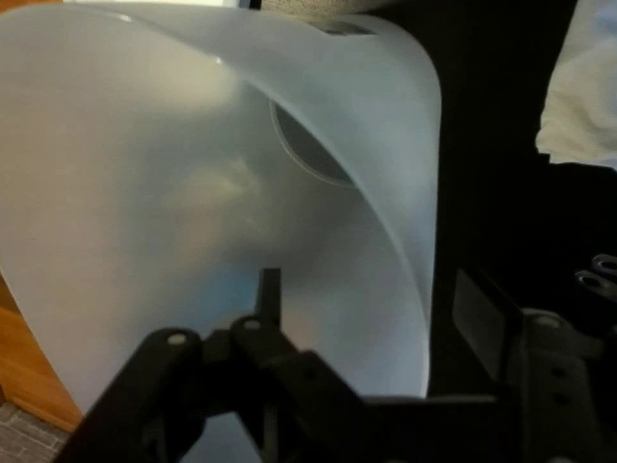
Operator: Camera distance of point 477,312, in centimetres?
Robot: 14.9
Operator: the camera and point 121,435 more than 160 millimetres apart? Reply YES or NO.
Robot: NO
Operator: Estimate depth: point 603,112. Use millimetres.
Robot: 379
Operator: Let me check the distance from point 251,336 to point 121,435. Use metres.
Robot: 0.040
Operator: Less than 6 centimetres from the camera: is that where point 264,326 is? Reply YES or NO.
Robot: NO
